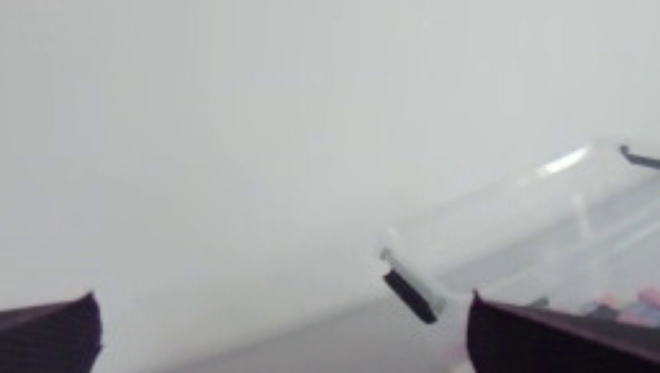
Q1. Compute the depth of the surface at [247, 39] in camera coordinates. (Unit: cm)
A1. about 70.4cm

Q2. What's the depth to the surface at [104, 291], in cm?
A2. about 73.3cm

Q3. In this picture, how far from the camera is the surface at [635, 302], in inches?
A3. about 16.6in

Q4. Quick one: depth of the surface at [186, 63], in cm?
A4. about 69.6cm

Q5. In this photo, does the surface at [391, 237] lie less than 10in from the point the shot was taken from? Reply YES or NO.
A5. NO

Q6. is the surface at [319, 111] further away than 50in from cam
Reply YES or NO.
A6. NO

